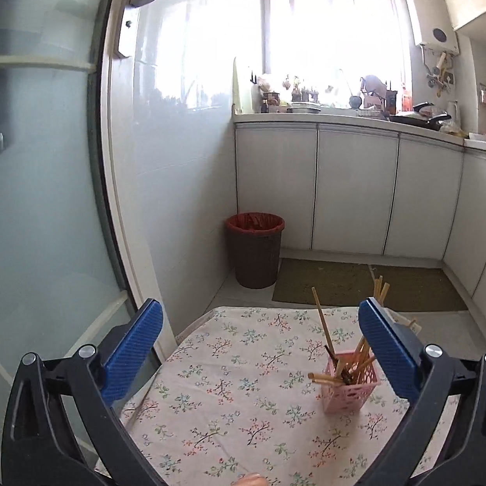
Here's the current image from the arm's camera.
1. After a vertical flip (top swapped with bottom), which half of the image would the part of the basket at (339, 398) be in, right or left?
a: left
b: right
b: right
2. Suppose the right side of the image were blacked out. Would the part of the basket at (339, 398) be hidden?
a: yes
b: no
a: yes
